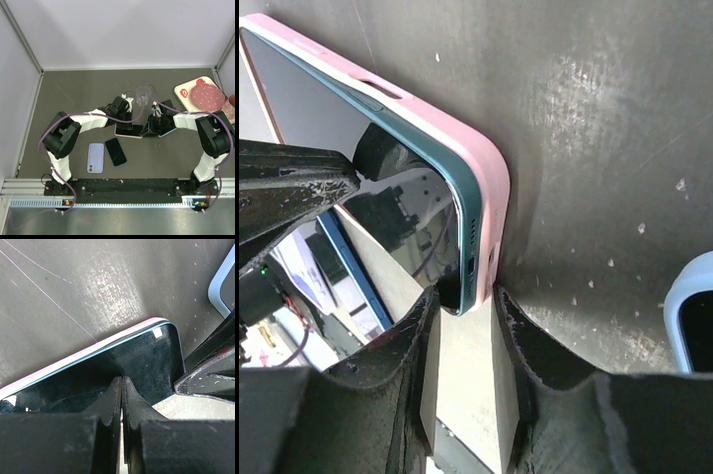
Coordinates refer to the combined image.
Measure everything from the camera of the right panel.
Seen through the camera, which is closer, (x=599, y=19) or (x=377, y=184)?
(x=599, y=19)

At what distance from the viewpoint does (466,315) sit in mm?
182

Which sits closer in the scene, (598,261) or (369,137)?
(598,261)

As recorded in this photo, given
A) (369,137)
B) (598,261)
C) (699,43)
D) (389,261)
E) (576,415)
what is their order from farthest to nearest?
(389,261) > (369,137) > (598,261) > (699,43) > (576,415)

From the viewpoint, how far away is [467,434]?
0.947 feet

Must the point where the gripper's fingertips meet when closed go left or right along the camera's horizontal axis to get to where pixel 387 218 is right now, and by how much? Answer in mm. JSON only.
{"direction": "left", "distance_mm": 32}

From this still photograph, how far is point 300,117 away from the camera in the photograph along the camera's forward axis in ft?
0.549

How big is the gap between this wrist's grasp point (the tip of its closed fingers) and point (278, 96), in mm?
124

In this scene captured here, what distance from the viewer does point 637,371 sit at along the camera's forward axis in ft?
0.385

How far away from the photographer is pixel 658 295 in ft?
0.317

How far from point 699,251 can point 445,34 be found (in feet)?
0.270

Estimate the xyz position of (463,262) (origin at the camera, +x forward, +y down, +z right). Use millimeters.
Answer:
(122, 8, -4)

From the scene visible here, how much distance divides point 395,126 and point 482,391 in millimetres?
163

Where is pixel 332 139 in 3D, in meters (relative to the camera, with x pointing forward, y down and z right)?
(0.154, -0.039, -0.057)

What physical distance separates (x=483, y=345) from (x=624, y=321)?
3.56 inches

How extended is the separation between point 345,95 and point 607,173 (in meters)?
0.086

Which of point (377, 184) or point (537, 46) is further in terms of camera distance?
point (377, 184)

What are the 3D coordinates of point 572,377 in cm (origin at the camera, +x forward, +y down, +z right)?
(6.8, 2.5, 1.7)

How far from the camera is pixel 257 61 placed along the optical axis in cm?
17.2

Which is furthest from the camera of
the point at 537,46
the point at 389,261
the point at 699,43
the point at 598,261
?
the point at 389,261

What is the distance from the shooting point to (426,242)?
0.450 feet

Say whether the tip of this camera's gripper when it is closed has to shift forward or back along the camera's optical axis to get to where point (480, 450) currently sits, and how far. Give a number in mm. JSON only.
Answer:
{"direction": "forward", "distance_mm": 138}

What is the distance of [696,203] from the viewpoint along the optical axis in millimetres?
78

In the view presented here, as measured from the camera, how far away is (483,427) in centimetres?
25.4

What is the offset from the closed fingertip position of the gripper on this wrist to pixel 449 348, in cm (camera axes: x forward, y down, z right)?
(7.2, 4.3, -1.2)

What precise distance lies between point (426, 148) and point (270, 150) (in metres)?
0.059
